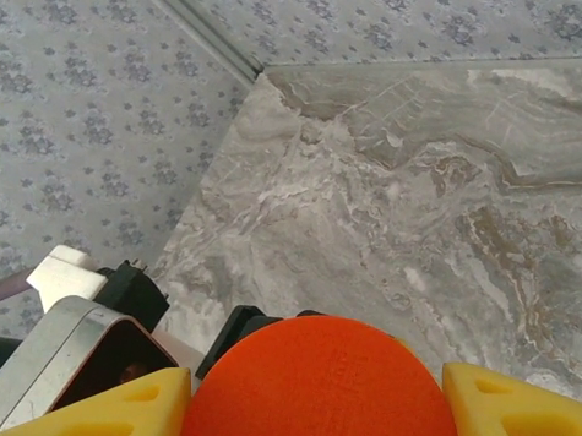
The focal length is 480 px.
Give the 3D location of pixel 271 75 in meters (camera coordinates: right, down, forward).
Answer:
(-0.032, -0.240, 0.803)

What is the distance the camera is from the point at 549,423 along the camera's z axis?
0.223 ft

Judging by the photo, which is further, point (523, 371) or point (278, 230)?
point (278, 230)

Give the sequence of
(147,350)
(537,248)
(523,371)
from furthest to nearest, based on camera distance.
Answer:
(537,248)
(523,371)
(147,350)

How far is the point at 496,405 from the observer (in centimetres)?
7.2

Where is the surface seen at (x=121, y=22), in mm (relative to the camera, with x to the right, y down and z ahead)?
(-254, -294, 722)

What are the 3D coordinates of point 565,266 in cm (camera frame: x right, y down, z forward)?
(22.8, 4.0, 38.8)

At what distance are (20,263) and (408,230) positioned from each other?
1.805 feet

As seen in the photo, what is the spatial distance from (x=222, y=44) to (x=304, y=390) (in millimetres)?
816

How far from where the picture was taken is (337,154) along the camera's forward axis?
0.618 meters

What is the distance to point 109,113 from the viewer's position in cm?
73.7

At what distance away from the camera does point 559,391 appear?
0.353 metres

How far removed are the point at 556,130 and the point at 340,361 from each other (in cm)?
45.0

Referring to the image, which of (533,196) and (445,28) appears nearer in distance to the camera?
(533,196)

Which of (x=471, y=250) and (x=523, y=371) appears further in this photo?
(x=471, y=250)

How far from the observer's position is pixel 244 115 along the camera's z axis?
799mm

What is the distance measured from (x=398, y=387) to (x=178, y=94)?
2.587ft

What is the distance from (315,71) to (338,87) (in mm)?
71

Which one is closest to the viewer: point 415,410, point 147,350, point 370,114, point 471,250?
point 415,410

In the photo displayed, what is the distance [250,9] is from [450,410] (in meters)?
0.725

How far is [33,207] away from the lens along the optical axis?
0.694 m

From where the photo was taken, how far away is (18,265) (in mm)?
695

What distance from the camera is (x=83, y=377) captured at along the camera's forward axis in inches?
4.80
